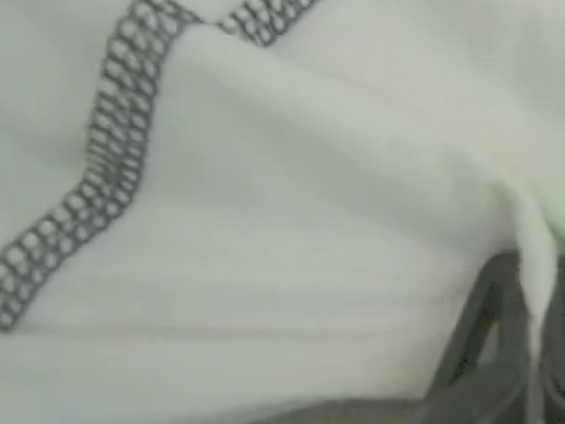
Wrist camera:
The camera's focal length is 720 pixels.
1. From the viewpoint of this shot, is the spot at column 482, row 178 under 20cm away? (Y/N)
Y
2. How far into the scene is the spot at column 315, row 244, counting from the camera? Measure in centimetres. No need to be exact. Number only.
11
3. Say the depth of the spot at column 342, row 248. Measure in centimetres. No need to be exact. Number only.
11
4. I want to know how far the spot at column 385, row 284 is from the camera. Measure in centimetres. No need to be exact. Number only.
10
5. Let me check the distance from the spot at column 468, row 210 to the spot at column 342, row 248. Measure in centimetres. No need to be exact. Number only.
2
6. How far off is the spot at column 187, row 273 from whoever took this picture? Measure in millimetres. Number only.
112
